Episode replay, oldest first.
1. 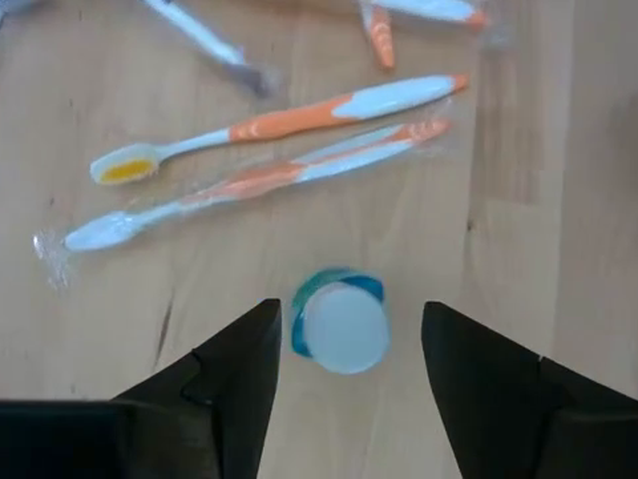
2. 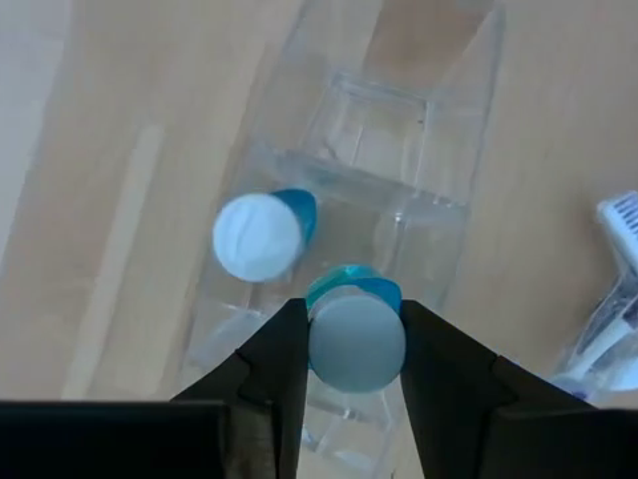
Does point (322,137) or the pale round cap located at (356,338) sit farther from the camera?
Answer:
point (322,137)
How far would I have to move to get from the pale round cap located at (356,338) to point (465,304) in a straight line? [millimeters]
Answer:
124 millimetres
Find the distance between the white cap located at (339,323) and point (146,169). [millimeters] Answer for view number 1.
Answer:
129 millimetres
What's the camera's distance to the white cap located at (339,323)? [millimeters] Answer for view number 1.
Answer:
113 millimetres
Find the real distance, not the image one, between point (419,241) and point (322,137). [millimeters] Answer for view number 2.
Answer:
66 millimetres
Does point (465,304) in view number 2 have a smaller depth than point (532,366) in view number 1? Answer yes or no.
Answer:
no
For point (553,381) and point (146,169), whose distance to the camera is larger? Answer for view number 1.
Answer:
point (146,169)
